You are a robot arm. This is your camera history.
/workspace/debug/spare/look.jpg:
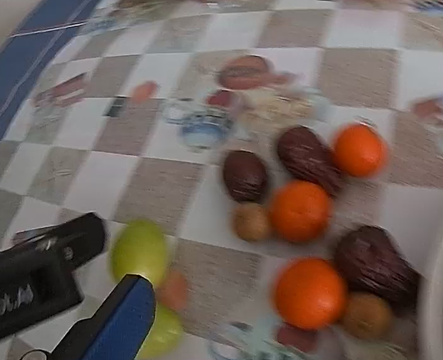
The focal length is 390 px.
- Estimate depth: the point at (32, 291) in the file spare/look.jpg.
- Approximately 123 mm
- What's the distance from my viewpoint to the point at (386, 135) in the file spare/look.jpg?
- Approximately 238 mm
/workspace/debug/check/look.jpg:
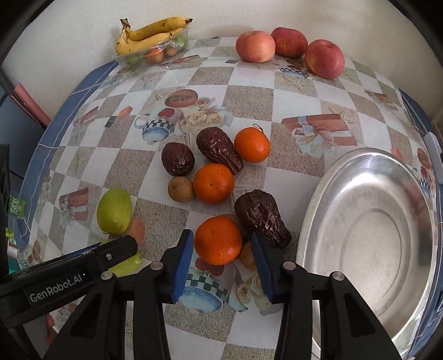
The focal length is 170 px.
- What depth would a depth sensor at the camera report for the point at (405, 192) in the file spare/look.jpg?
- Approximately 215 mm
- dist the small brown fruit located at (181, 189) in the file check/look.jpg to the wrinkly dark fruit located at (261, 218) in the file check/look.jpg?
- Approximately 72 mm
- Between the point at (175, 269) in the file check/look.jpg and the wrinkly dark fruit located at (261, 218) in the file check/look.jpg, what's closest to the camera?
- The point at (175, 269) in the file check/look.jpg
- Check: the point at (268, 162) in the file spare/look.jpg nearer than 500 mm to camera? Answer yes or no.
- Yes
